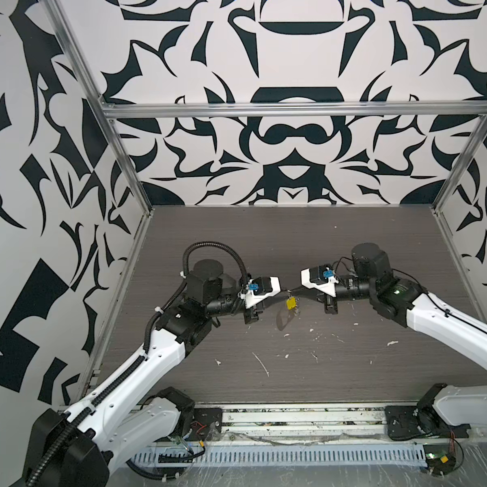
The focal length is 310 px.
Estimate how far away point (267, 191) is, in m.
1.229
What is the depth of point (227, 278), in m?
0.590
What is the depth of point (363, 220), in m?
1.221
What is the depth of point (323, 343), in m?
0.890
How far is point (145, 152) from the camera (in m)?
1.081
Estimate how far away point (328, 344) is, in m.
0.885
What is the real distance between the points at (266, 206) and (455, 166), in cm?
72.3
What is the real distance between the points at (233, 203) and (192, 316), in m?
0.744
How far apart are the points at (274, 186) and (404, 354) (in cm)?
73.1
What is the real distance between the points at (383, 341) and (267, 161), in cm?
71.0
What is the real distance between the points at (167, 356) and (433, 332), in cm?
45.6
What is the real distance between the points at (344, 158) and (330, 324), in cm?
58.4
